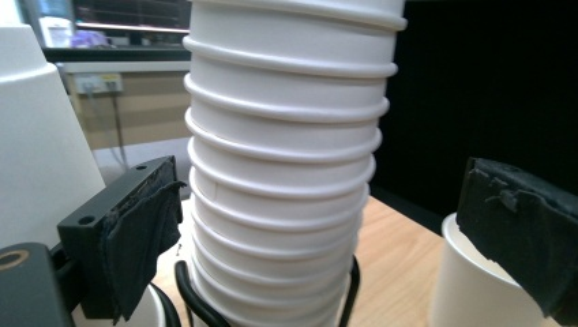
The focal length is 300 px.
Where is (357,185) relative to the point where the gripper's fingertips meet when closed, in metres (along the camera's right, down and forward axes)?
(0.018, 0.001, 0.005)

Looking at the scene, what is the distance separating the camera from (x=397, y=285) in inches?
12.74

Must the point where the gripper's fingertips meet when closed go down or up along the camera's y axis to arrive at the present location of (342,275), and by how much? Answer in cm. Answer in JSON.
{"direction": "down", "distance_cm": 4.6}

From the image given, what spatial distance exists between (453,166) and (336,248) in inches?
42.34

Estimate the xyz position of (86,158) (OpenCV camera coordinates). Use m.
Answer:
(-0.055, -0.001, 0.080)

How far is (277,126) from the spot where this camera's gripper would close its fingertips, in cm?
2.8

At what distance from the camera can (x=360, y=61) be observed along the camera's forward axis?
0.318 ft

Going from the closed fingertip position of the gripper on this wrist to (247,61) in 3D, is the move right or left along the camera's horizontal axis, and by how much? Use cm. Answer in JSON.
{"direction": "left", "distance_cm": 2.2}

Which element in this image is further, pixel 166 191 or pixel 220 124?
pixel 220 124

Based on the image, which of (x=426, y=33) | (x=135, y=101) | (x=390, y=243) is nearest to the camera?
(x=390, y=243)

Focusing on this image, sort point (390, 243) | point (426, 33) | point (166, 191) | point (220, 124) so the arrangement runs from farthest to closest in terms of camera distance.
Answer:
point (426, 33), point (390, 243), point (220, 124), point (166, 191)

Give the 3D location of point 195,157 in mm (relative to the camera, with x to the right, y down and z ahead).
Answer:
(-39, -3, 123)

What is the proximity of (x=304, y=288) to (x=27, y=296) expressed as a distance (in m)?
0.101

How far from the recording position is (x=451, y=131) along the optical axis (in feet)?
3.343

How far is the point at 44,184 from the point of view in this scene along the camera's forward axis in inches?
2.75

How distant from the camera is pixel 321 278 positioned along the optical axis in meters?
0.129

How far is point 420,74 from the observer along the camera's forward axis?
1.065 meters

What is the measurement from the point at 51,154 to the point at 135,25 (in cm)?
179.6

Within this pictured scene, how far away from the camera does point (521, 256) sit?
73 mm

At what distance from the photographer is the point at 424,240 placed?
39.8 cm

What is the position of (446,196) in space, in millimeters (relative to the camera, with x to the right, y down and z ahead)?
(585, 123, 1094)

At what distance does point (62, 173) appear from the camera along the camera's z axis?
0.075m

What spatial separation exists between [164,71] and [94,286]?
1521 millimetres

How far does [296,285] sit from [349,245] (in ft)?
0.100

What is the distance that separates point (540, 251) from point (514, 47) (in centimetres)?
102.2

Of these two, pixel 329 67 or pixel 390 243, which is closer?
pixel 329 67

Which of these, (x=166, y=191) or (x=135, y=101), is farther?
(x=135, y=101)
